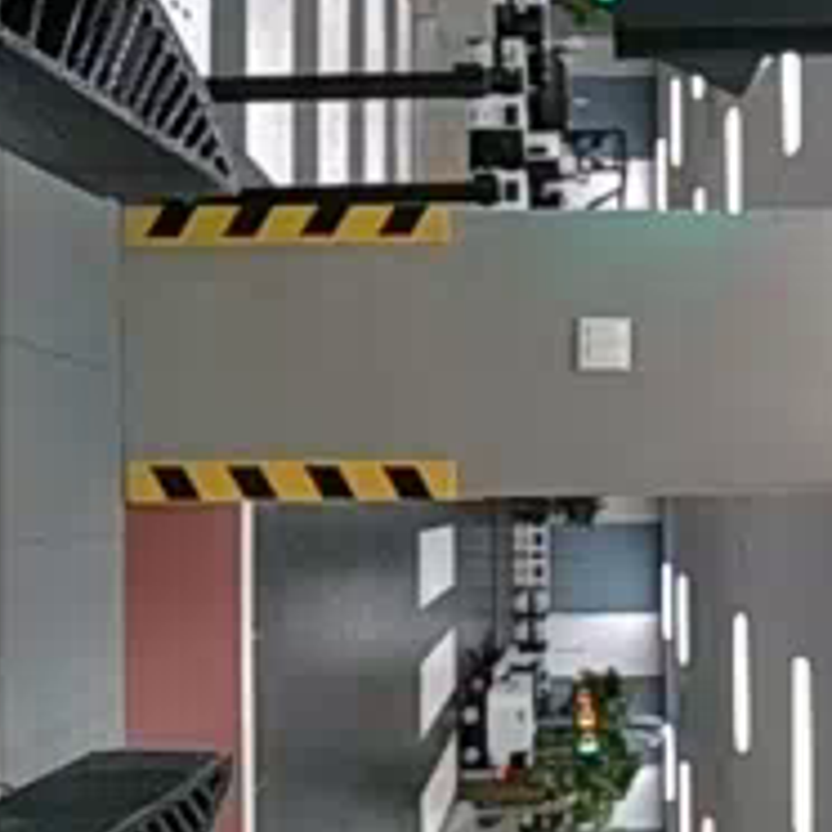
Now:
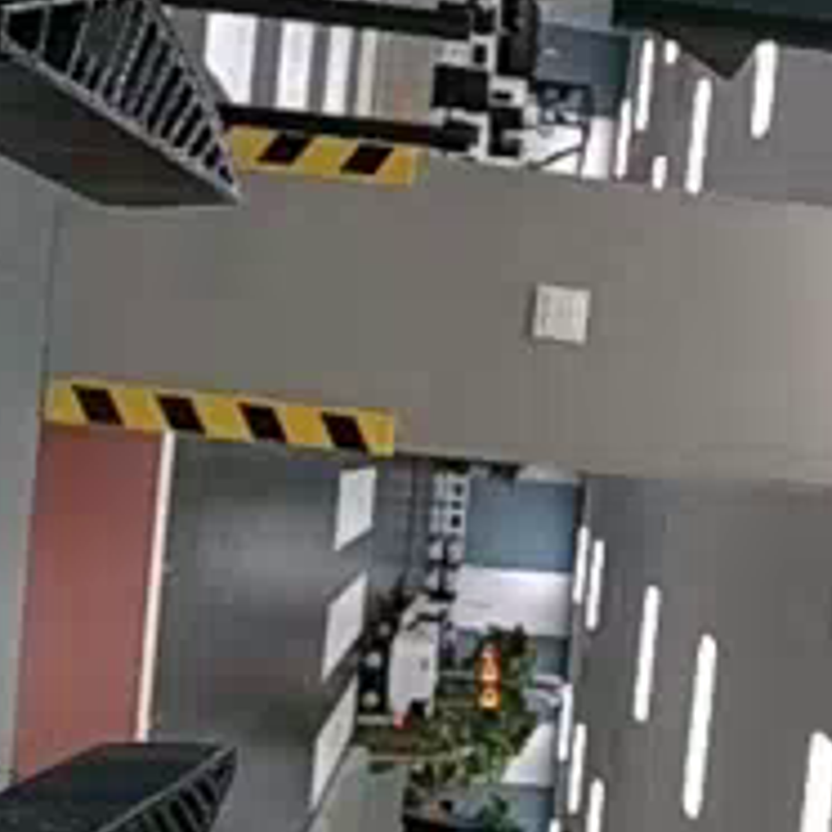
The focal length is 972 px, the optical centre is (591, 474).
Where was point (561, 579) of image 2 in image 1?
[649, 618]
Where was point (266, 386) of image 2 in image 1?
[326, 449]
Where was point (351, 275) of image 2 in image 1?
[399, 331]
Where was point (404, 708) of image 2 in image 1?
[506, 761]
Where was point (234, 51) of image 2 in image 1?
[274, 136]
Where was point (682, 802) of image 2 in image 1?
[793, 830]
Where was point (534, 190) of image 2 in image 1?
[566, 228]
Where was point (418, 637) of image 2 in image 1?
[512, 689]
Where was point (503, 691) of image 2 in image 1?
[602, 734]
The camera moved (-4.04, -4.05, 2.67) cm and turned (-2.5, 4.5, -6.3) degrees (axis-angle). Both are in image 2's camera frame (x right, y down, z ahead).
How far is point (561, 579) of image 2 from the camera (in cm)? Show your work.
In image 1: (649, 618)
Lens distortion: small
With the camera's turn undone = (649, 618) rotated by (2.5, -4.5, 6.3) degrees = (559, 576)
Disparity in y = 576 - 579 = -3 px, too small to triangulate
Depth by eye ~ 1207.2 cm
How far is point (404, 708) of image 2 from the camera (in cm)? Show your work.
In image 1: (506, 761)
Lens distortion: small
With the camera's turn undone = (506, 761) rotated by (2.5, -4.5, 6.3) degrees = (401, 703)
Disparity in y = 703 - 708 = -5 px, too small to triangulate
Depth by eye ~ 905.6 cm
